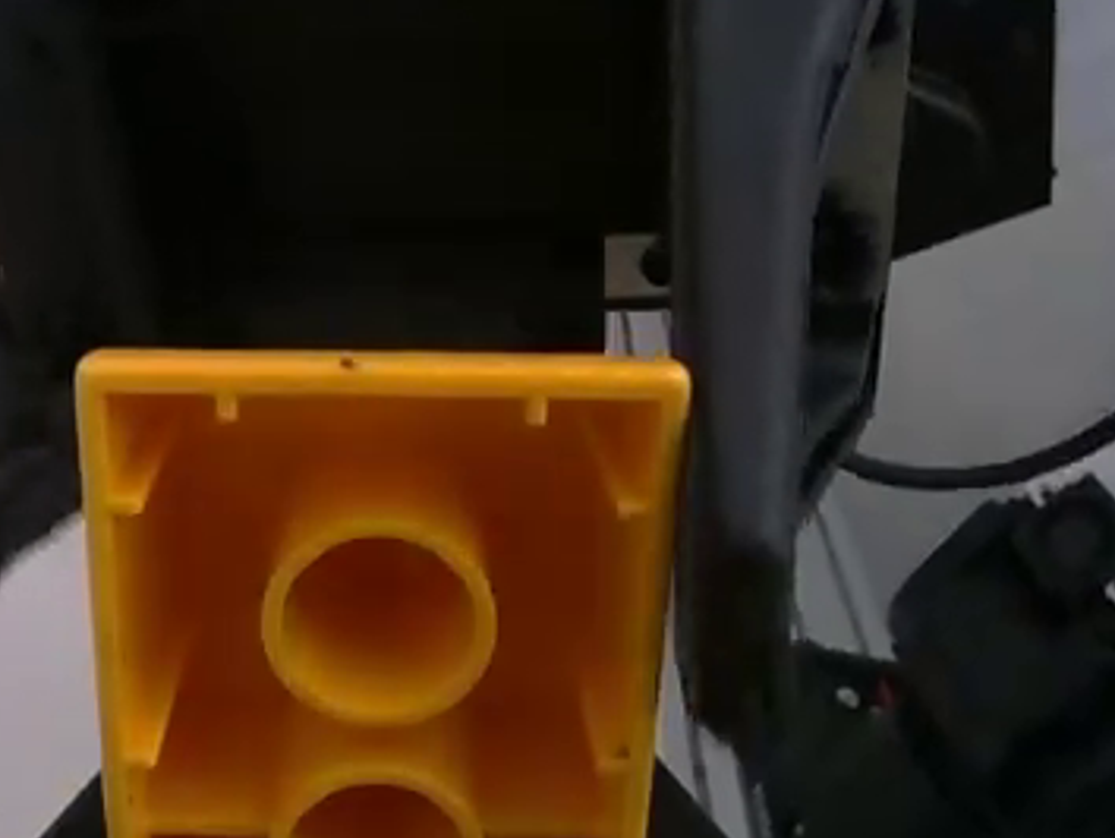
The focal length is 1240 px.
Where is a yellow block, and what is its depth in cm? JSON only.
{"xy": [376, 568], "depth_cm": 7.4}
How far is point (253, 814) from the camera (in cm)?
7.2
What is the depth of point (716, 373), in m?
0.070
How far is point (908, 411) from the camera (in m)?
0.868
